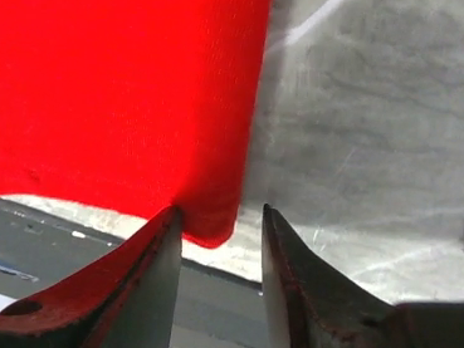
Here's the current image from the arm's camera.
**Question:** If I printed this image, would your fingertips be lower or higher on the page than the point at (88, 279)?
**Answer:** In the image, the fingertips appear higher than the point at (88, 279).

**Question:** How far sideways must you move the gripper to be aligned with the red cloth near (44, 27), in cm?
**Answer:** From here, 3.7 cm to the left.

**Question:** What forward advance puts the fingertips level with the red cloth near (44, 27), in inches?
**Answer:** 0.3 in forward.

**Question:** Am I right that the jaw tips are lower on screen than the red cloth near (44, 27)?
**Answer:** Yes.

